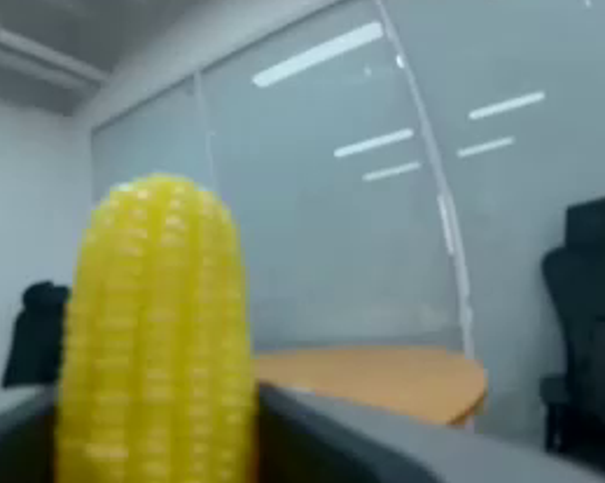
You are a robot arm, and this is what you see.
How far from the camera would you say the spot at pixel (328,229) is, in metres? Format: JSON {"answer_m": 1.73}
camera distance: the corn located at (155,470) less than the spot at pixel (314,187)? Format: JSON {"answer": true}
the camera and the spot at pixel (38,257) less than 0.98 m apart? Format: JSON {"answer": false}
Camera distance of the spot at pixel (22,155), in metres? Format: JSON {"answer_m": 1.95}
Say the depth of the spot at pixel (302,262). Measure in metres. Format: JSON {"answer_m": 1.77}
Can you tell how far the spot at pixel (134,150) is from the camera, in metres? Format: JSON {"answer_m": 2.19}
